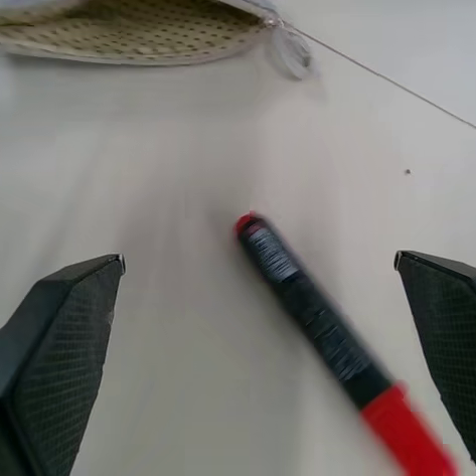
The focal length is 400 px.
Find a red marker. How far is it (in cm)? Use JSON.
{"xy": [382, 405], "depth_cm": 14.8}
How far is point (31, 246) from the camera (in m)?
0.182
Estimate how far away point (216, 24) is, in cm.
25.0
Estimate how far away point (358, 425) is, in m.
0.163
